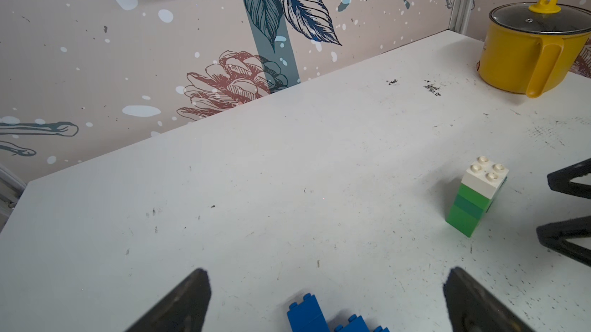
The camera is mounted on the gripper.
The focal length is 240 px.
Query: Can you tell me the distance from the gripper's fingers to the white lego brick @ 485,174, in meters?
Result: 0.232 m.
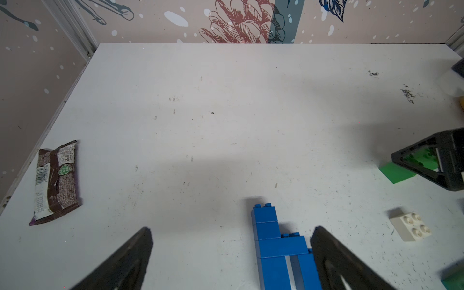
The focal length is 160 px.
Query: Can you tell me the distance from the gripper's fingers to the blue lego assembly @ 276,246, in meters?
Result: 0.153 m.
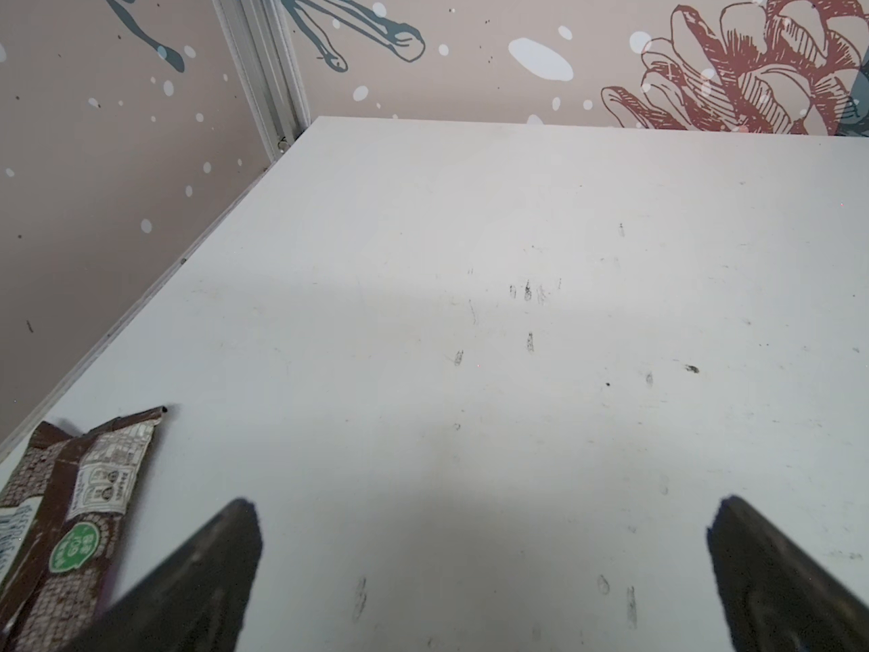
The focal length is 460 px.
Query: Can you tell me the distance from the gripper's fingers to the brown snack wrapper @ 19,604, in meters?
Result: 0.182 m.
